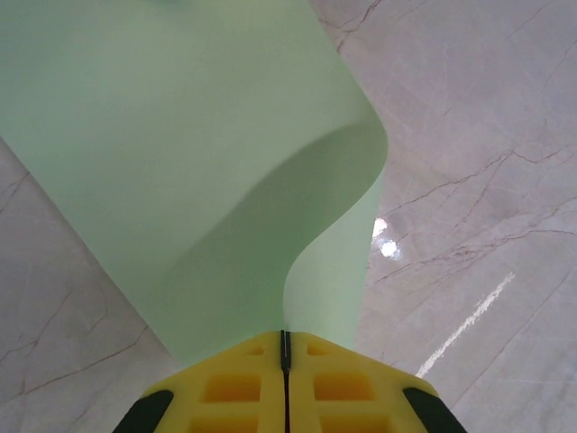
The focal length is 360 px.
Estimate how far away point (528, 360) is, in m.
0.16
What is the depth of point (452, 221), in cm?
14.2
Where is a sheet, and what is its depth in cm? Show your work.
Location: (180, 162)
Opposite edges: (40, 183), (380, 183)
Span in the image = 380 − 40 = 340 px
Actual span ≈ 10.7 cm
Distance = focal length × actual span / span in the image = 360 × 10.7 / 340 = 11.3 cm
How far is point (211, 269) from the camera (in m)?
0.11
